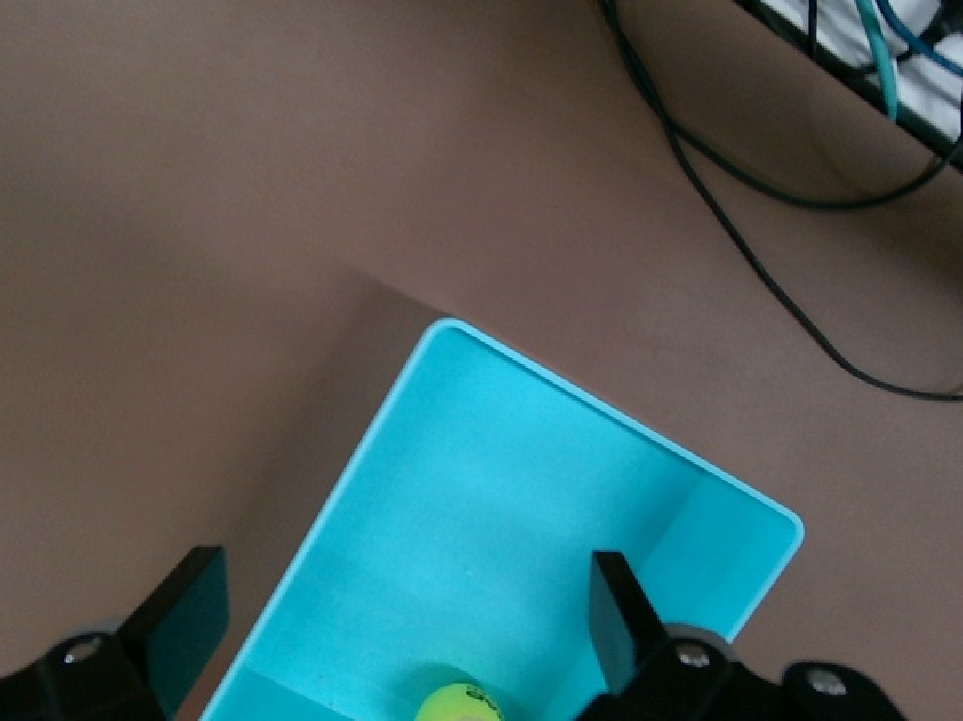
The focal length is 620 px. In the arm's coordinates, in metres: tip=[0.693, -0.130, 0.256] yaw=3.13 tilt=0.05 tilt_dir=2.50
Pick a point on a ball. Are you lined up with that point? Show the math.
Ball: at (474, 697)
Where the gripper would land: (419, 372)
Offset right in the image ≈ 0.035 m
Offset up in the image ≈ -0.229 m
Image right, in the arm's axes = (cos(yaw), sin(yaw)) = (cos(3.13), sin(3.13)) = (-1.000, 0.012)
Image up, in the arm's axes = (-sin(yaw), cos(yaw)) = (-0.012, -1.000)
Move = offset right · image right + offset up · image up = 0.035 · (-1.000, 0.012) + (-0.229) · (-0.012, -1.000) = (-0.032, 0.229) m
Target = tip + move = (0.693, -0.130) + (-0.032, 0.229) = (0.661, 0.099) m
Distance to move = √((-0.032)² + 0.229²) = 0.231 m
Lined up (within 0.02 m)? 0.231 ≥ 0.02, so no
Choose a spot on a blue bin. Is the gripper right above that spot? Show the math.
Blue bin: at (439, 573)
Where the gripper would land: (419, 372)
Offset right in the image ≈ 0.012 m
Offset up in the image ≈ -0.149 m
Image right, in the arm's axes = (cos(yaw), sin(yaw)) = (cos(3.13), sin(3.13)) = (-1.000, 0.012)
Image up, in the arm's axes = (-sin(yaw), cos(yaw)) = (-0.012, -1.000)
Move = offset right · image right + offset up · image up = 0.012 · (-1.000, 0.012) + (-0.149) · (-0.012, -1.000) = (-0.010, 0.149) m
Target = tip + move = (0.693, -0.130) + (-0.010, 0.149) = (0.683, 0.019) m
Distance to move = √((-0.010)² + 0.149²) = 0.149 m
Lined up (within 0.02 m)? 0.149 ≥ 0.02, so no
